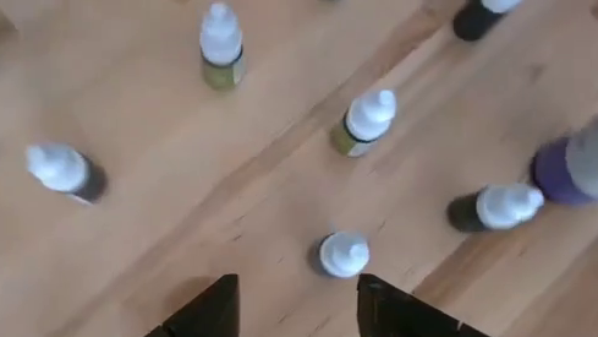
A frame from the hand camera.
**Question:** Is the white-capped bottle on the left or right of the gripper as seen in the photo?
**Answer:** Hmm, right.

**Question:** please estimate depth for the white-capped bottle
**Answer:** Looks like 6 inches.

